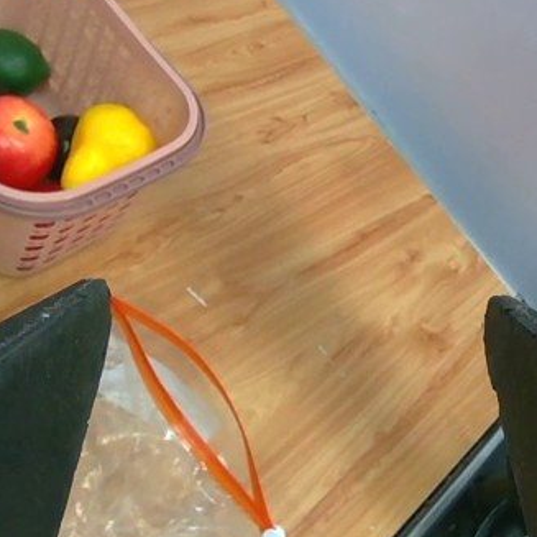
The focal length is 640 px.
How far left or right should I steer the arm to line up with the red apple at column 9, row 135? A rough figure will do. -> It's 9 inches to the left.
Check the distance from my fingertips to the glossy yellow plastic fruit at column 110, row 138. A rough figure will do. -> Roughly 17 inches.
Tell me the along-axis distance from the gripper's tips to the red apple at column 9, row 135. A rough figure will do. -> Close to 12 inches.
